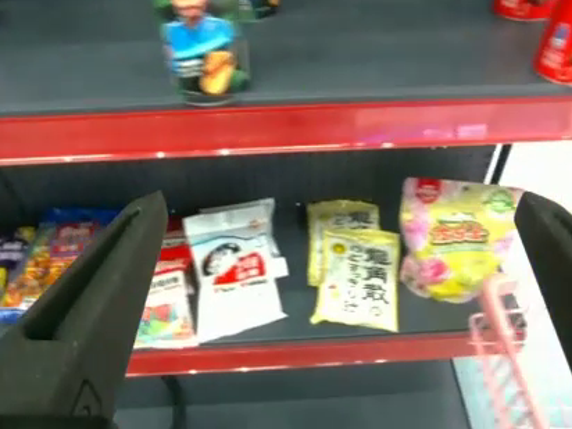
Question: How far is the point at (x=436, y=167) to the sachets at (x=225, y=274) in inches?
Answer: 17.6 in

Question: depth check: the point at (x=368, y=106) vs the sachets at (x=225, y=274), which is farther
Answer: the sachets at (x=225, y=274)

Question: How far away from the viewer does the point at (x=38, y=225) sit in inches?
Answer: 35.7 in

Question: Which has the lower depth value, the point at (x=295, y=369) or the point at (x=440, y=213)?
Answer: the point at (x=440, y=213)

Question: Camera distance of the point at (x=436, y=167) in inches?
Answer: 33.9 in

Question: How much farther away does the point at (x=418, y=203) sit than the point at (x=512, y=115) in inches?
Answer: 9.9 in

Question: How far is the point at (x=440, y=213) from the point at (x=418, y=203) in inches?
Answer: 1.4 in

